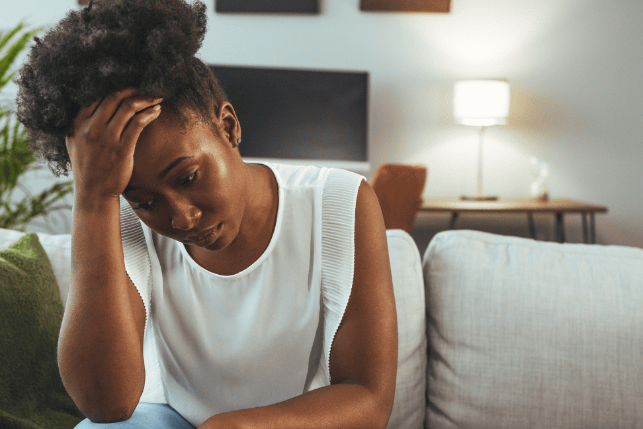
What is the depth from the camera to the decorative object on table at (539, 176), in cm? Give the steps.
Edges: (539, 160), (539, 200)
True size across the line of sight: about 23.9 cm
Apparent size = 200 - 160 = 40 px
Focal length: about 620 px
Depth = focal length * true size / apparent size = 620 * 23.9 / 40 = 370.4 cm
